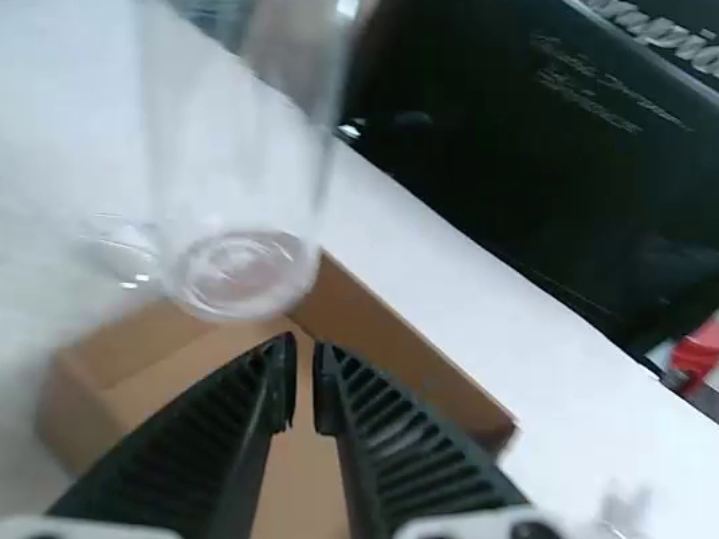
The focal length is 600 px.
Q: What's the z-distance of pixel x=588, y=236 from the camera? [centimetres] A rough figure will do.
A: 62 centimetres
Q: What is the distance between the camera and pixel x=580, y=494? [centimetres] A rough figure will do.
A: 37 centimetres
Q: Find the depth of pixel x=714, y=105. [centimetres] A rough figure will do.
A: 49 centimetres
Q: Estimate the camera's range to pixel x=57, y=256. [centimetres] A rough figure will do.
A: 32 centimetres
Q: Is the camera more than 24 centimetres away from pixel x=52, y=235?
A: Yes
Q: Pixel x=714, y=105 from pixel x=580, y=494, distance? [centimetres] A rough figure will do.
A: 33 centimetres
